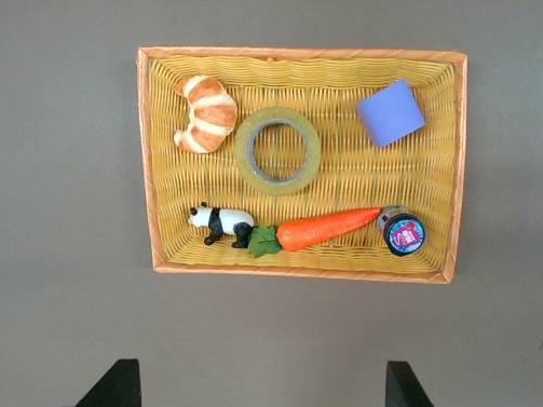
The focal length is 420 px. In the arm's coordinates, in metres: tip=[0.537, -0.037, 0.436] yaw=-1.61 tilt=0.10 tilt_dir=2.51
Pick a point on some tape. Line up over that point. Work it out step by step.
Tape: pixel (270, 116)
Spot straight below the gripper: (298, 223)
Offset right in the picture ≈ -0.033 m
Offset up in the picture ≈ 0.141 m
Picture right, in the arm's axes = (cos(yaw), sin(yaw)) = (cos(-1.61), sin(-1.61)) = (-0.039, -0.999)
Picture up, in the arm's axes = (-sin(yaw), cos(yaw)) = (0.999, -0.039)
Move = offset right · picture right + offset up · picture up = -0.033 · (-0.039, -0.999) + 0.141 · (0.999, -0.039) = (0.142, 0.027) m
New position = tip + move = (0.537, -0.037) + (0.142, 0.027) = (0.679, -0.010) m
Length of the move = √(0.142² + 0.027²) = 0.145 m
Lined up already (within 0.02 m)? 0.145 ≥ 0.02, so no
